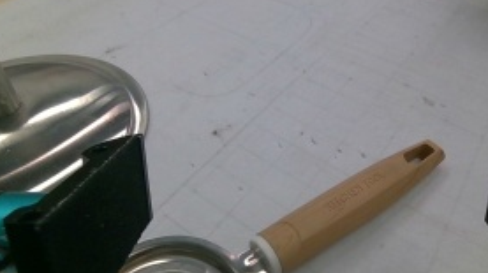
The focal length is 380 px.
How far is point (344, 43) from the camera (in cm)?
31.0
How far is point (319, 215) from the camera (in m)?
0.174
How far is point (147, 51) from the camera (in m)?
0.285
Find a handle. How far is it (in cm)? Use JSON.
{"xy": [351, 205], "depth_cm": 18.1}
